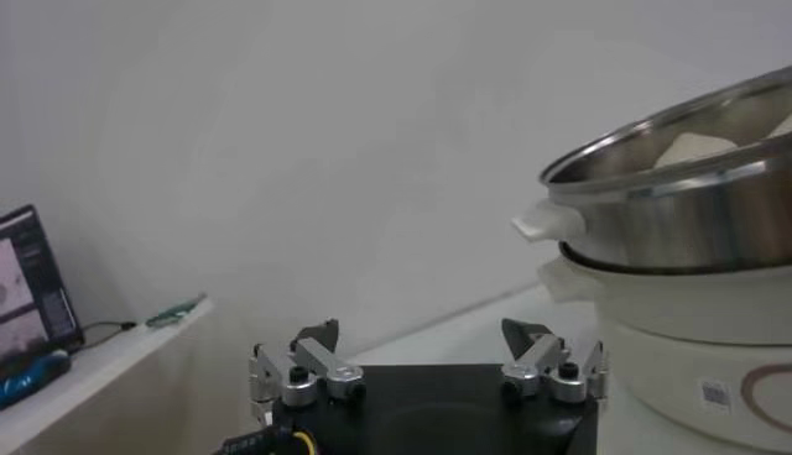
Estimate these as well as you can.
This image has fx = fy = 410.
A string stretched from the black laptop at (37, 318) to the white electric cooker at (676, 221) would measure 89.7 cm.
